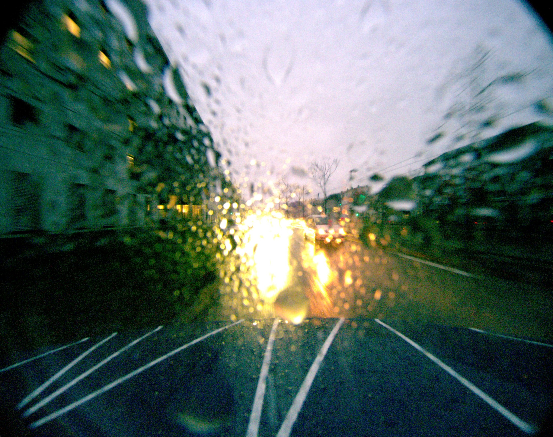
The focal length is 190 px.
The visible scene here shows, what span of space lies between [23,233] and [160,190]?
28.3 ft

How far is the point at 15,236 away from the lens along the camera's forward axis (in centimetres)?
902

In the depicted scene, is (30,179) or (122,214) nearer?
(30,179)

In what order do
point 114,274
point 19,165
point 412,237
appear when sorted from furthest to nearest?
point 19,165, point 412,237, point 114,274

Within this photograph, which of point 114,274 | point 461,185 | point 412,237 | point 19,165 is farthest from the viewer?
point 461,185

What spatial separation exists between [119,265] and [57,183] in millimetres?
10398

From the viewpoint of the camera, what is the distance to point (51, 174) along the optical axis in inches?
419

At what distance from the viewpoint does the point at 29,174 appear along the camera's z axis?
9.64 m

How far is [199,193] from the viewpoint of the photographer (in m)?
7.40

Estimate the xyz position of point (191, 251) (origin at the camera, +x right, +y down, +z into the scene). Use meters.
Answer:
(-3.72, 1.35, 8.41)

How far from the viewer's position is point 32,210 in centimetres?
987

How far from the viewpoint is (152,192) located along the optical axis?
7207 mm

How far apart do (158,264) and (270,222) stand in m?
11.0

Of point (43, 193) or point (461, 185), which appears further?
point (461, 185)

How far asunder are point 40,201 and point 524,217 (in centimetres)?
3004

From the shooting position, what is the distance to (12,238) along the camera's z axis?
890cm

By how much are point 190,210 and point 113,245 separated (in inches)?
1159

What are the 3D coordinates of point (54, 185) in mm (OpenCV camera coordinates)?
(-12440, -1935, 10849)

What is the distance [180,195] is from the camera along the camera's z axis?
7.36 metres

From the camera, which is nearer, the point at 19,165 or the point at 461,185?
the point at 19,165

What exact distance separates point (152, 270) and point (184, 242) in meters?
5.38

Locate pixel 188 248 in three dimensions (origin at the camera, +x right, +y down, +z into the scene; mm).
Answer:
(-4080, 1273, 8855)

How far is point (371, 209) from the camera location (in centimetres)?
7803
